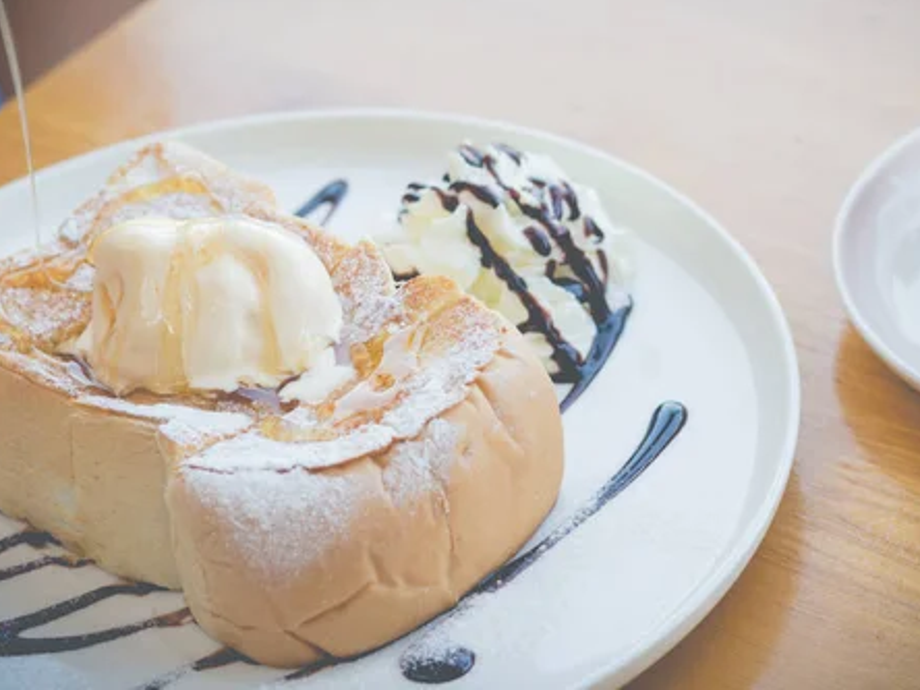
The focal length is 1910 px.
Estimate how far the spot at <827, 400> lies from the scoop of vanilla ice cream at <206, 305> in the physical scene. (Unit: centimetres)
Best guess: 14.7cm.
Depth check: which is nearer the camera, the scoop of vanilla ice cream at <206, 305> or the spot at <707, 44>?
The scoop of vanilla ice cream at <206, 305> is closest.
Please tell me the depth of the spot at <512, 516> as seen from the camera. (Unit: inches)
Around 15.7in.
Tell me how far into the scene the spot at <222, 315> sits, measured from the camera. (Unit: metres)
That's 0.406m.
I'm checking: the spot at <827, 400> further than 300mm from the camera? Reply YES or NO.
YES
